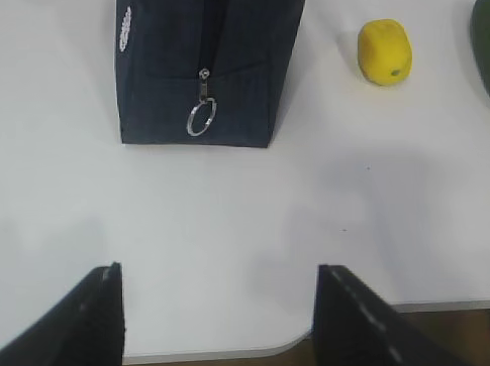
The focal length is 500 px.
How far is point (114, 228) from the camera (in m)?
0.38
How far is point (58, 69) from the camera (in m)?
0.47
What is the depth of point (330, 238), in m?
0.39
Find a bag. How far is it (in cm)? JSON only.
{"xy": [208, 15], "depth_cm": 31.1}
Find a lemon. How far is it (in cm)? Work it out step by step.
Position in the image: (384, 43)
Edges: (384, 19), (384, 85)
Span in the image = 85 - 19 = 66 px
Physical span ≈ 6.7 cm
Distance from the camera = focal length * physical span / span in the image = 500 * 6.7 / 66 = 50.8 cm
